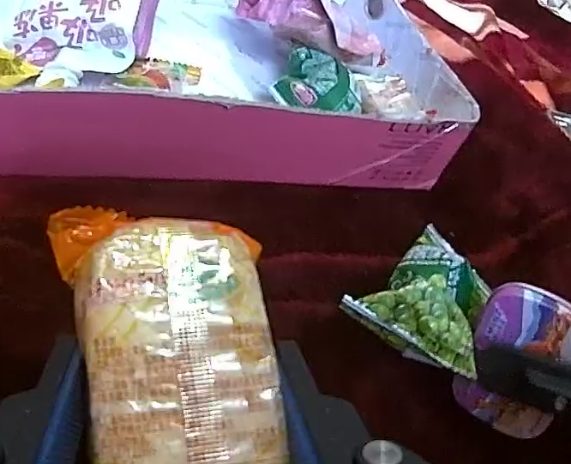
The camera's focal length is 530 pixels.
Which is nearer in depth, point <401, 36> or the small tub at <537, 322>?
small tub at <537, 322>
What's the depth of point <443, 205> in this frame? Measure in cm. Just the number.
28.9
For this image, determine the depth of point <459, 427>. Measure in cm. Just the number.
19.2
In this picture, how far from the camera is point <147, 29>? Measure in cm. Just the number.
23.0
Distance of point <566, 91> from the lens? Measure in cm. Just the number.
47.1
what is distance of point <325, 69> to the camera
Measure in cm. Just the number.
25.9
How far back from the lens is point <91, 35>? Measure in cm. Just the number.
21.2
